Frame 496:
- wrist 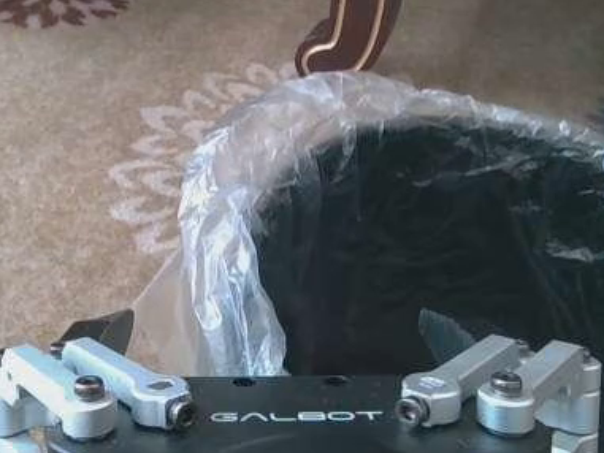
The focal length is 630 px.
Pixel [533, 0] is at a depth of 100 centimeters.
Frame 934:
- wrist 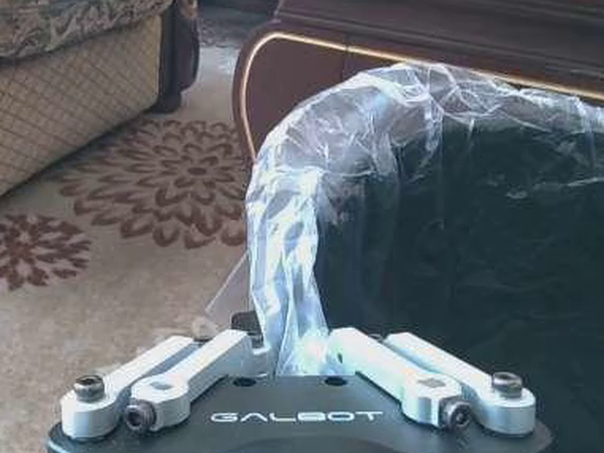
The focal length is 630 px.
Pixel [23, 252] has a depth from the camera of 95 centimeters.
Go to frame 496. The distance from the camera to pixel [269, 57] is 79 centimeters.
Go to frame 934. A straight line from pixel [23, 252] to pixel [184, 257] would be 25 centimeters long.
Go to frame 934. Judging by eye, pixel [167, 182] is 123 centimeters from the camera.
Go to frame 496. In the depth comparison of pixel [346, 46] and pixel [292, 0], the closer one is pixel [346, 46].
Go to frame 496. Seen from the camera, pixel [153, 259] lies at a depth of 54 centimeters.
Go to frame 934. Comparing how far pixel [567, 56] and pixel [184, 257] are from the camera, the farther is pixel [184, 257].
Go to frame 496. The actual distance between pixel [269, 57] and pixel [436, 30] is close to 26 centimeters.
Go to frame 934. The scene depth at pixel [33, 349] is 78 centimeters.
